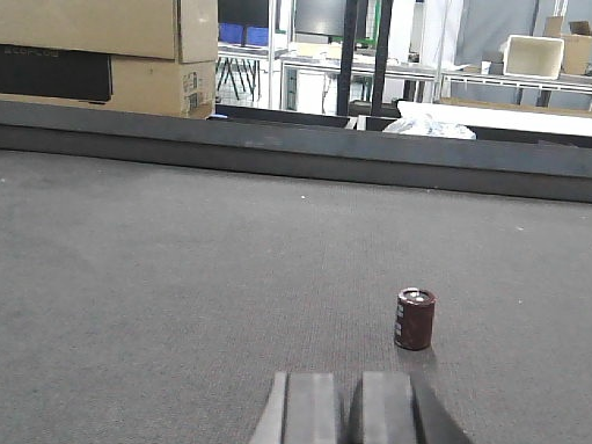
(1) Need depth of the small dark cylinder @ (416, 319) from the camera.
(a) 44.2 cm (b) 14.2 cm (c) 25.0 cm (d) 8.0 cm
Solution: (a) 44.2 cm
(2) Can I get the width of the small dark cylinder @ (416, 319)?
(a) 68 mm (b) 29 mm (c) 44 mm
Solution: (b) 29 mm
